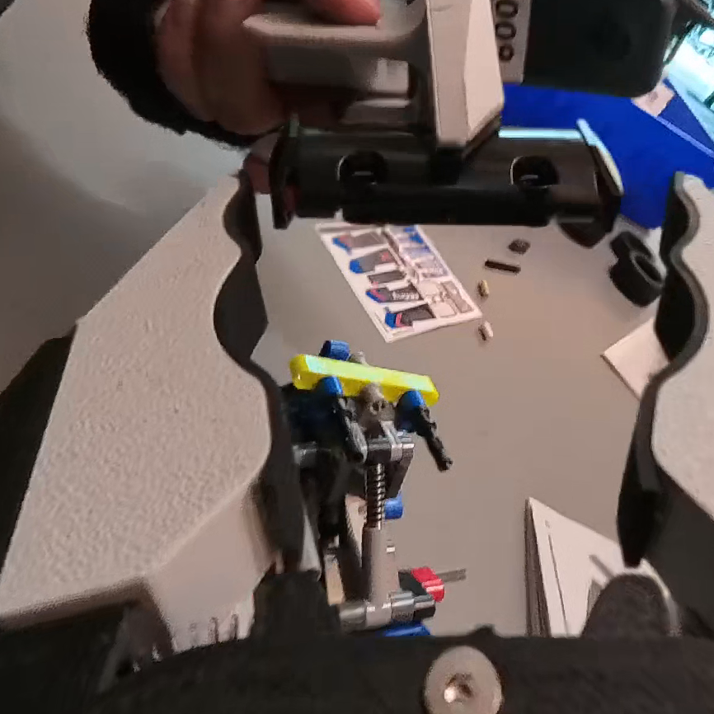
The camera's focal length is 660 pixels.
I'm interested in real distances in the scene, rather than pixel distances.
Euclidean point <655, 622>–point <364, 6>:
0.140 m
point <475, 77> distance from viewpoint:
0.122 m
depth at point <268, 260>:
0.330 m
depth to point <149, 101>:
0.226 m
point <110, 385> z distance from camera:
0.088 m
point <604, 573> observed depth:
0.314 m
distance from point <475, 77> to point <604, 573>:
0.261 m
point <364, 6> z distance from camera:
0.147 m
